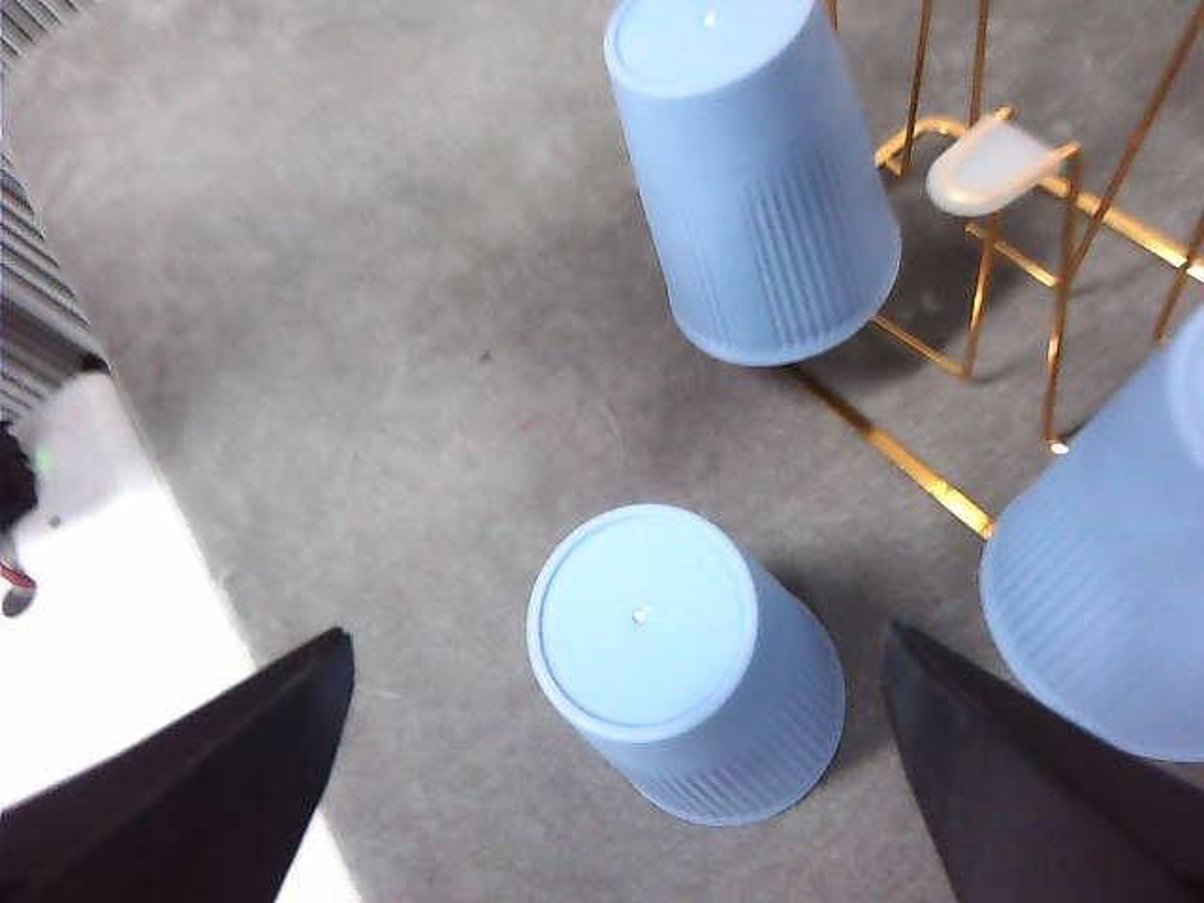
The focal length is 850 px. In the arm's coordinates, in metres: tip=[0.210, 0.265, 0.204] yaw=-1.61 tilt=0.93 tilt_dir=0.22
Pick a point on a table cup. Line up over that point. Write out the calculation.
Table cup: pixel (685, 659)
Where the gripper would land: (768, 785)
Gap right in the image ≈ -0.008 m
Gap up in the image ≈ 0.019 m
Image right, in the arm's axes = (cos(yaw), sin(yaw)) = (cos(-1.61), sin(-1.61)) = (-0.039, -0.999)
Image up, in the arm's axes = (-sin(yaw), cos(yaw)) = (0.999, -0.039)
Move = gap right * image right + gap up * image up = -0.008 * (-0.039, -0.999) + 0.019 * (0.999, -0.039) = (0.019, 0.007) m
New position = tip + move = (0.210, 0.265) + (0.019, 0.007) = (0.229, 0.272) m
Distance to move = sqrt(0.019^2 + 0.007^2) = 0.02025 m
Already lined up (within 0.02 m)? 0.02025 >= 0.02, so no
